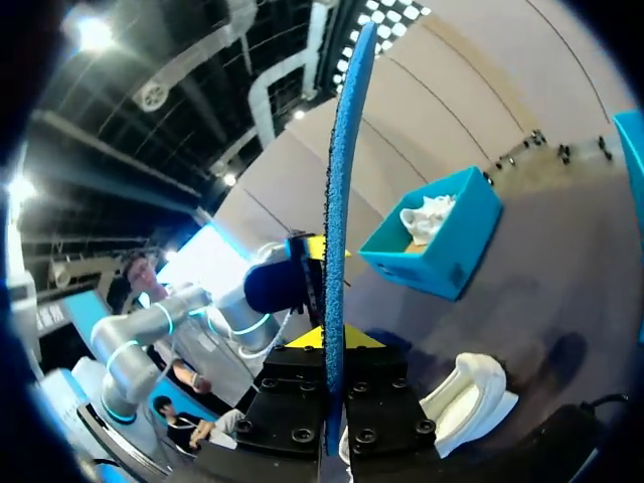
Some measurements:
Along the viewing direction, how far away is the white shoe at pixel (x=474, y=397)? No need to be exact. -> 0.2 m
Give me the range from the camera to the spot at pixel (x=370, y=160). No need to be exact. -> 1.9 m
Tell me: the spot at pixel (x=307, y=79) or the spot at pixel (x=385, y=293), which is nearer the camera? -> the spot at pixel (x=385, y=293)
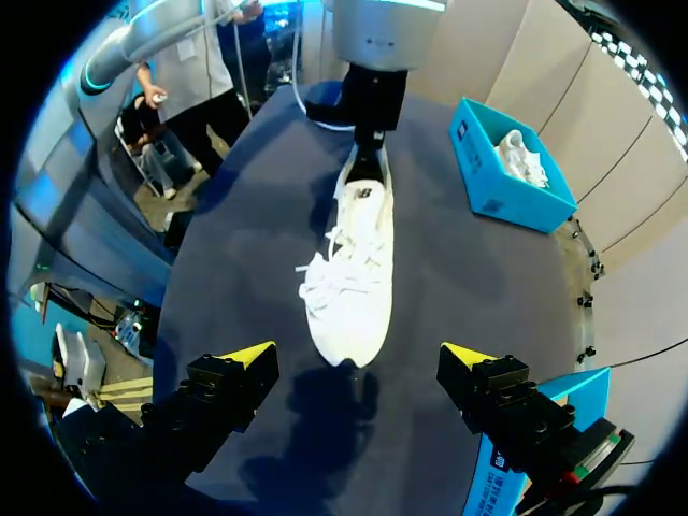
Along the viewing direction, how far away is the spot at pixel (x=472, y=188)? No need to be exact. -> 0.5 m
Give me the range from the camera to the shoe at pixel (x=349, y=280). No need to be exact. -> 0.2 m
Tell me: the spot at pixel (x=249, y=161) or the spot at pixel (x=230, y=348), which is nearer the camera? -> the spot at pixel (x=230, y=348)
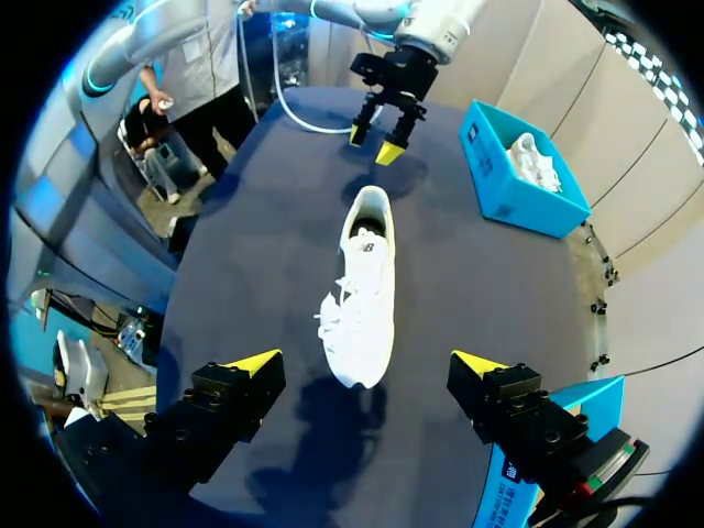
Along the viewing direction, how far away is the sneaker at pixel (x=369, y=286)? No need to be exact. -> 0.3 m
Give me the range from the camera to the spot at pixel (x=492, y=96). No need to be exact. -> 1.2 m
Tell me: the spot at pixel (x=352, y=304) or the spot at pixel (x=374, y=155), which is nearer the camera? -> the spot at pixel (x=352, y=304)
